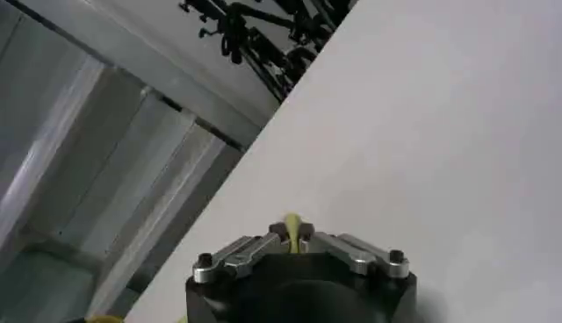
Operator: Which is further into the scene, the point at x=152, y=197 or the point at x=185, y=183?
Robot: The point at x=152, y=197
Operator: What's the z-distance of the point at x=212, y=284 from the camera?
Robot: 13.1 centimeters
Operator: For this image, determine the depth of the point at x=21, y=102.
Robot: 103.1 centimeters
